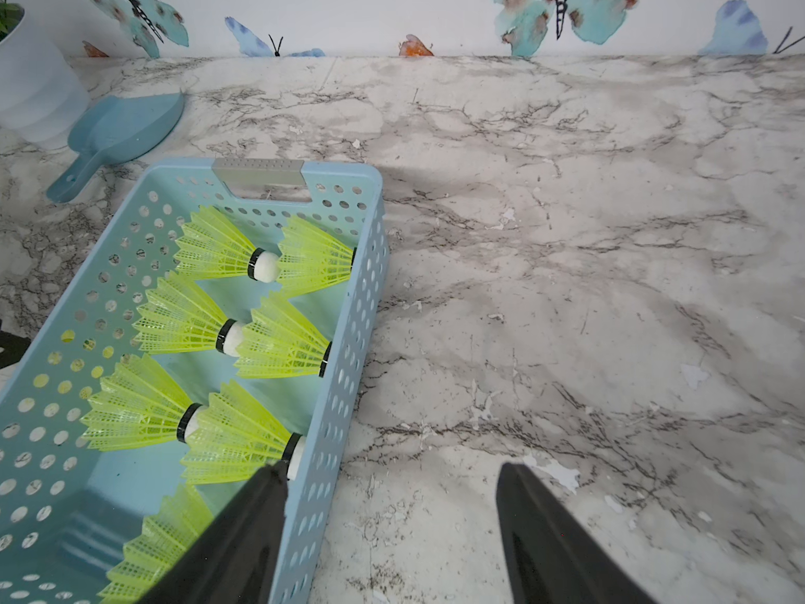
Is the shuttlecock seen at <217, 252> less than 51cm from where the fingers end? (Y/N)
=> Y
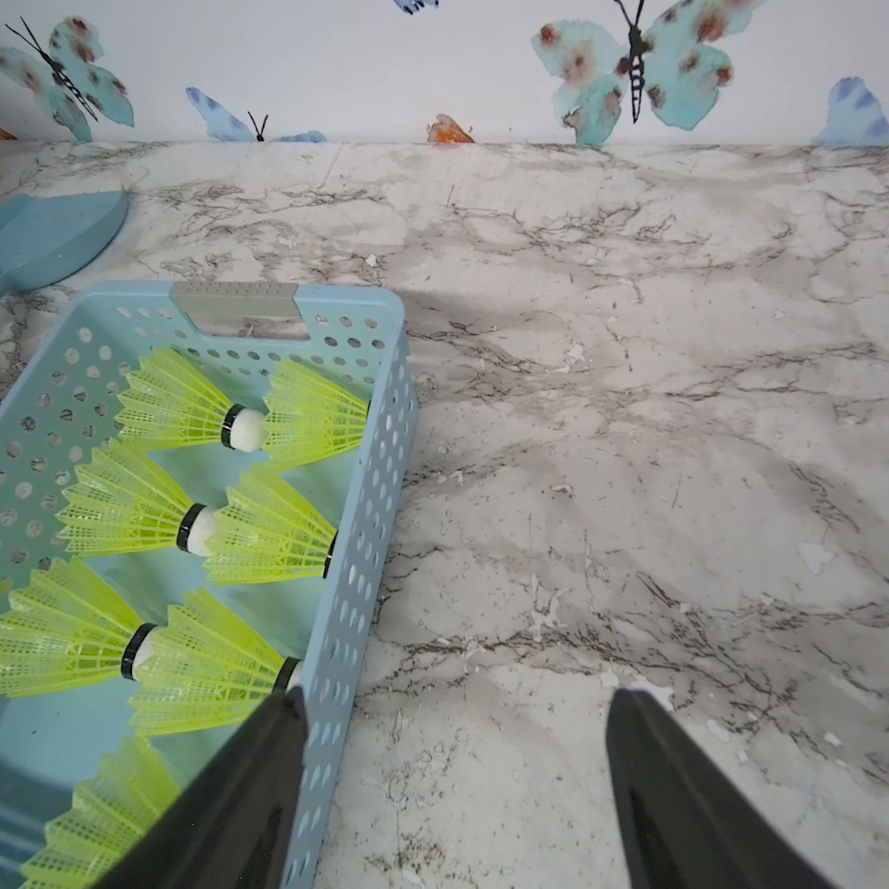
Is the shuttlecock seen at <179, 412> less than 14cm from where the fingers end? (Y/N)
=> N
